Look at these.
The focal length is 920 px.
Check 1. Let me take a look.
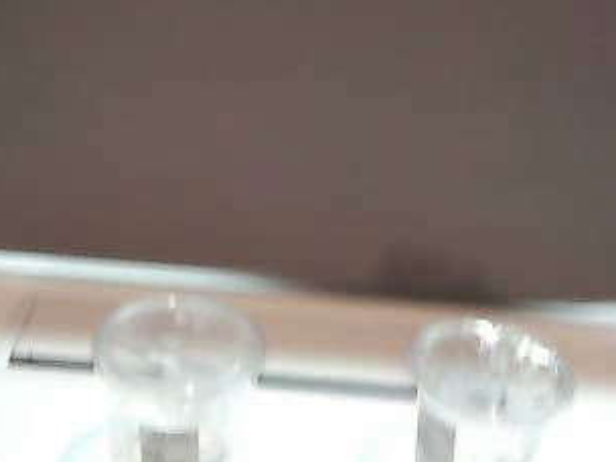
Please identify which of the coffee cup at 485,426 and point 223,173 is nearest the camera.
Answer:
The coffee cup at 485,426.
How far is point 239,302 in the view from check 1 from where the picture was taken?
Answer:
About 807 mm.
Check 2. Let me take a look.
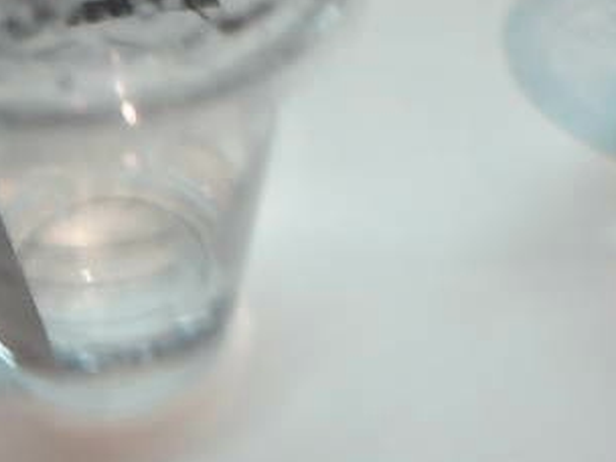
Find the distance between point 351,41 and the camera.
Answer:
About 306 mm.
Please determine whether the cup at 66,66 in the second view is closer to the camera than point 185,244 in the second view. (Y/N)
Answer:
Y.
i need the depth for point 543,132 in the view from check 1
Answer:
About 744 mm.
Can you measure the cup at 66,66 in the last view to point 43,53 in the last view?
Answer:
About 5 mm.
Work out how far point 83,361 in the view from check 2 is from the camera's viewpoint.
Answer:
About 207 mm.
